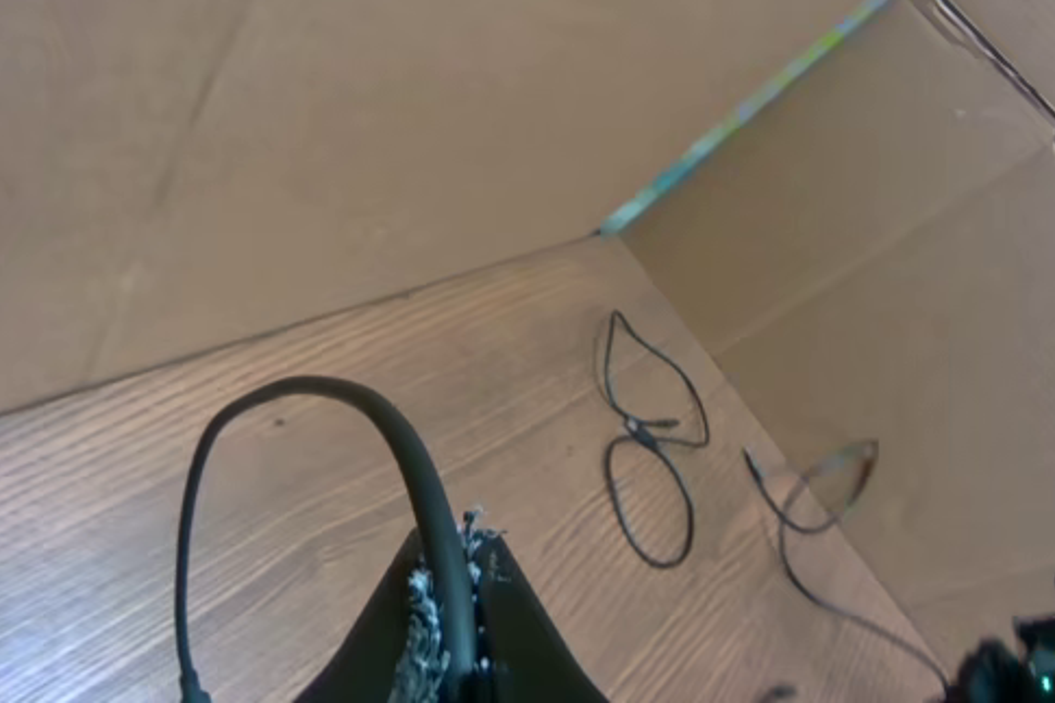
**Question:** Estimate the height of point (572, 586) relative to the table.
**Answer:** It's 0.0 cm up.

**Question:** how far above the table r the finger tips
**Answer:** The drop is 36.8 cm.

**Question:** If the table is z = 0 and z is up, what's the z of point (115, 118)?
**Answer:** Its height is 23.7 cm.

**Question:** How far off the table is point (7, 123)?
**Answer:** It's 23.6 cm up.

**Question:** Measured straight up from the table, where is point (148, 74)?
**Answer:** It's 26.0 cm up.

